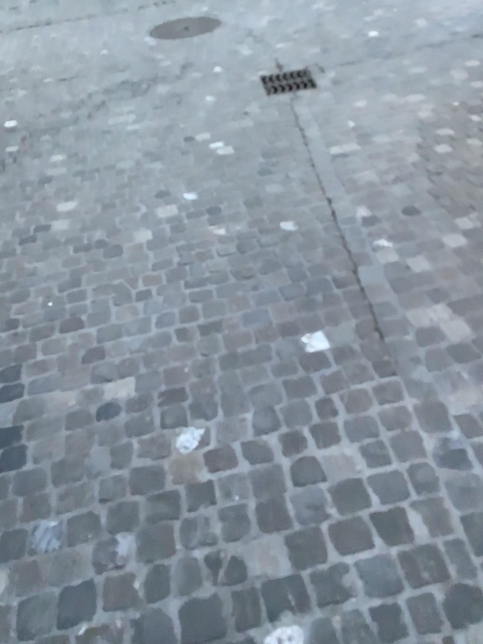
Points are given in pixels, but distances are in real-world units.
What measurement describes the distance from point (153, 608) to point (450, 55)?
4.27 meters

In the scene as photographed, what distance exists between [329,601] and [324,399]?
0.60 meters

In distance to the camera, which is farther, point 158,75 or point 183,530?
point 158,75

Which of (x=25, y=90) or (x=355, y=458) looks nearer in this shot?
(x=355, y=458)

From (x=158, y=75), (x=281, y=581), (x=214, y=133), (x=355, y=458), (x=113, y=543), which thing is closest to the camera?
(x=281, y=581)

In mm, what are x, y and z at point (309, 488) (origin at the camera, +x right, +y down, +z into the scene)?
(186, 465, 1417)

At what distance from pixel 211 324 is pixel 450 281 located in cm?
92

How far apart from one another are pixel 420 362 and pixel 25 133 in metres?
3.45

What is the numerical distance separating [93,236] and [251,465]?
5.21ft

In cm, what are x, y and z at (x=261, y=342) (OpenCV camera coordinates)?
(8, 10, 189)

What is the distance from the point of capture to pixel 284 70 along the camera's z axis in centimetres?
438

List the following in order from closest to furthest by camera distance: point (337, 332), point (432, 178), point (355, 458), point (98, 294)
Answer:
point (355, 458) → point (337, 332) → point (98, 294) → point (432, 178)

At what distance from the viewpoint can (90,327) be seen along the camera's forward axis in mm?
2070

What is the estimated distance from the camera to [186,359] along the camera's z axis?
186cm

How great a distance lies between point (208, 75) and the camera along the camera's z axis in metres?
4.53

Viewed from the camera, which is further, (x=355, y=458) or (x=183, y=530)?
(x=355, y=458)

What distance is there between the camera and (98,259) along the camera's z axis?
2449mm

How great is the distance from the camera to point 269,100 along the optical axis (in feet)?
12.7

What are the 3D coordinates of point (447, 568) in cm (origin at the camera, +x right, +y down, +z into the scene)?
(48, 59, 123)

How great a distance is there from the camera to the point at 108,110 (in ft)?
13.5

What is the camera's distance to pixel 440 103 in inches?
132

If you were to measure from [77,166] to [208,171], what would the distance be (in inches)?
35.6

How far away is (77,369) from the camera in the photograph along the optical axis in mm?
1891
